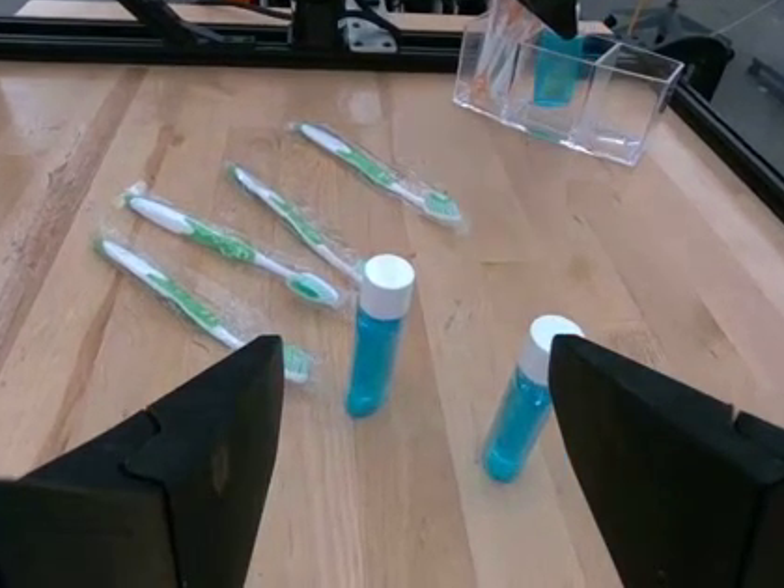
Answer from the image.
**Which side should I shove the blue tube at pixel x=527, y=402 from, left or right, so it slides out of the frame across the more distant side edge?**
right

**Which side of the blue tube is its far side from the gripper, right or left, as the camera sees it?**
right

